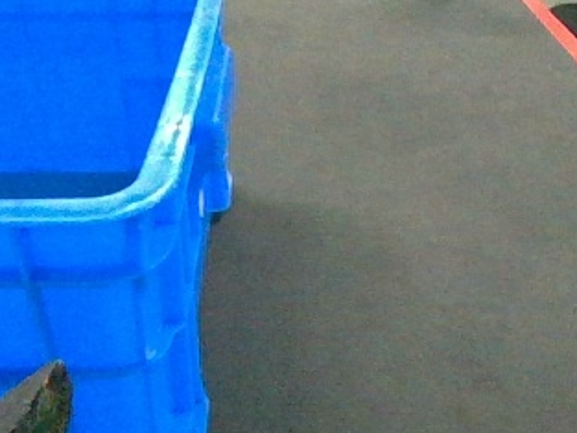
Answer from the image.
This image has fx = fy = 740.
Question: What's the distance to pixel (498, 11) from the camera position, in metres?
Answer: 1.037 metres.

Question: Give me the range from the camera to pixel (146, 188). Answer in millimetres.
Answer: 251 millimetres.

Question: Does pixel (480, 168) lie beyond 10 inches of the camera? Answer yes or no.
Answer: Yes.

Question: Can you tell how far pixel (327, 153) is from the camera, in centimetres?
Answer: 65.8 centimetres.

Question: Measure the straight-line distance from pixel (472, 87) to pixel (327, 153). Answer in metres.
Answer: 0.236 metres.

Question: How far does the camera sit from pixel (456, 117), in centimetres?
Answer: 73.2 centimetres.

